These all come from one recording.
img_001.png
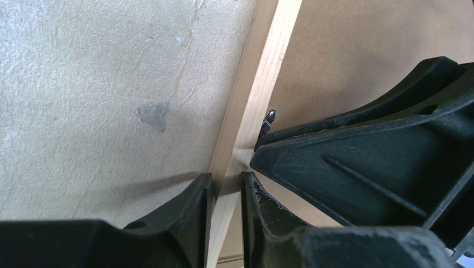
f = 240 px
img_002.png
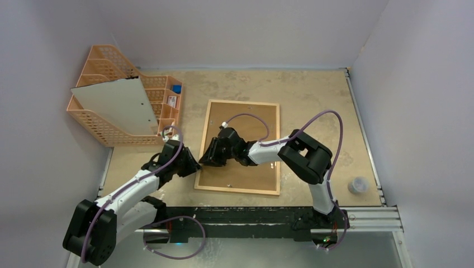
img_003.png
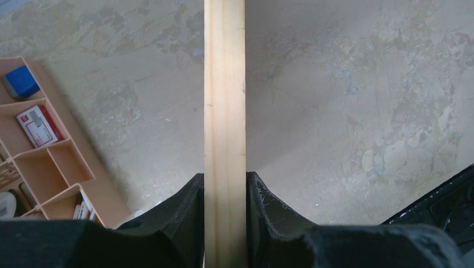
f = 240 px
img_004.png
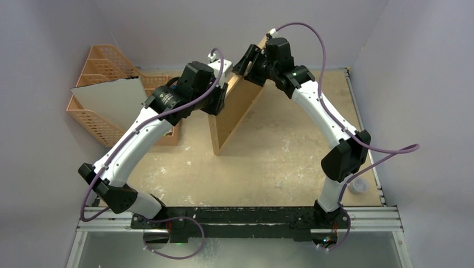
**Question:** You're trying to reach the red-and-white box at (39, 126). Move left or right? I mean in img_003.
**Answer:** left

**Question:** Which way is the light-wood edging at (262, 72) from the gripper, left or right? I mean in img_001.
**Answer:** right

